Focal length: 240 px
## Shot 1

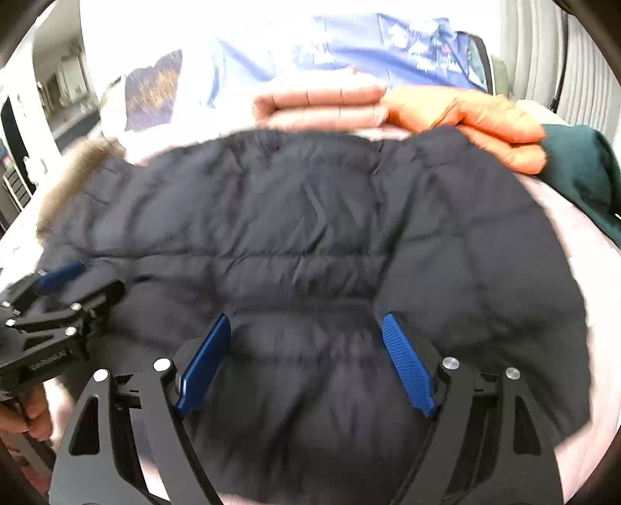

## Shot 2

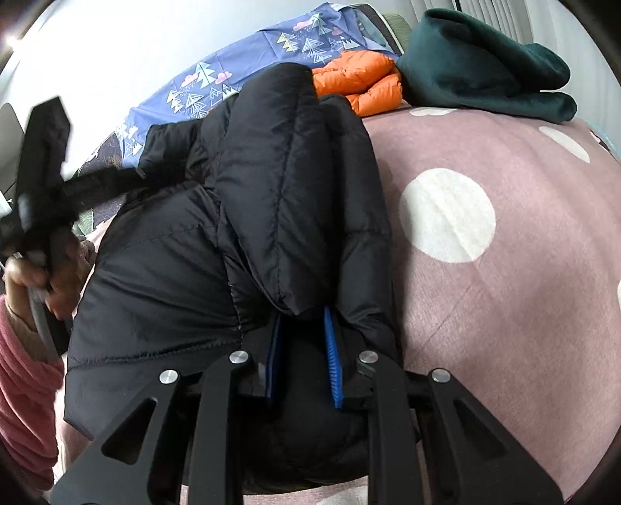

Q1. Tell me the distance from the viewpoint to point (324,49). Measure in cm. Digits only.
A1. 77.9

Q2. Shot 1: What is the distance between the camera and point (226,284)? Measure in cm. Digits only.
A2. 13.9

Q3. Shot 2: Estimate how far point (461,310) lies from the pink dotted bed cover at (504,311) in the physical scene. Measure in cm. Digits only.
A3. 2.5

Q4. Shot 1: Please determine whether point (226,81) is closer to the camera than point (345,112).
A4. no

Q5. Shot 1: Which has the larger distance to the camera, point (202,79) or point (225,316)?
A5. point (202,79)

